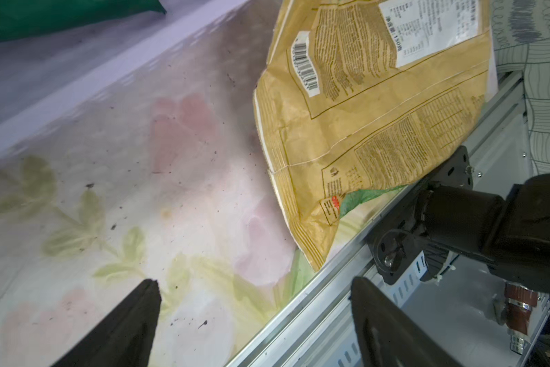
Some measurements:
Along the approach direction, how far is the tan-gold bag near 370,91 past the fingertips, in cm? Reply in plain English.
The remaining forward travel before the fingers are even with the tan-gold bag near 370,91 is 14.0 cm.
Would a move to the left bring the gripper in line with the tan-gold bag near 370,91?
no
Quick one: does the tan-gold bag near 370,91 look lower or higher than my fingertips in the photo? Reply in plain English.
The tan-gold bag near 370,91 is higher in the photo.
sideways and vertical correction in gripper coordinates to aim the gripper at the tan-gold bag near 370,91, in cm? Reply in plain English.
The in-plane displacement from the gripper axis to the tan-gold bag near 370,91 amounts to 9.9 cm to the right and 4.8 cm up.
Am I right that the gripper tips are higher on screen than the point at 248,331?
Yes.
